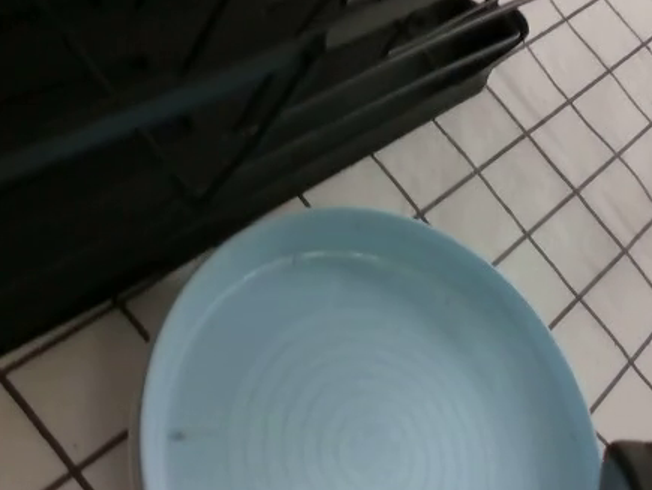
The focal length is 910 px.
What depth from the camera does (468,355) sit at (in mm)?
363

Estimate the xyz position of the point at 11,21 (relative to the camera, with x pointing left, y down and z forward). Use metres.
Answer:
(0.117, -0.083, 0.350)

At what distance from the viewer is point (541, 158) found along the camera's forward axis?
0.470 meters

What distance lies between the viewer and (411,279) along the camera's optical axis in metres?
0.367

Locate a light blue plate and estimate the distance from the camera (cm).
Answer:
[351, 420], 33.0 cm

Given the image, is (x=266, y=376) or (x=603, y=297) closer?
(x=266, y=376)

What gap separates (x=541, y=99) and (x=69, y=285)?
0.950 feet

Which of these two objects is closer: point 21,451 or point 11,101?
point 21,451

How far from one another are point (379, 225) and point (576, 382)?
0.101 m

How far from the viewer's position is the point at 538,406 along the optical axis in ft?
1.173

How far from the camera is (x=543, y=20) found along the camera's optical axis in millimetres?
528

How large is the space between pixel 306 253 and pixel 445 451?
0.301 ft

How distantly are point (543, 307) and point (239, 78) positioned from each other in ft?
0.787

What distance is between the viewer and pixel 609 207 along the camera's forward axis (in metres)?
0.478

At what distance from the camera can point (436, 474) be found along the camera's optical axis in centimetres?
33.5

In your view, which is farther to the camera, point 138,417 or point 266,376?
point 266,376

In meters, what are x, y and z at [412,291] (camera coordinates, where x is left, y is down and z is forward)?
(-0.035, 0.019, 0.367)

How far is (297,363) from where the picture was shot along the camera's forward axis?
1.085 ft
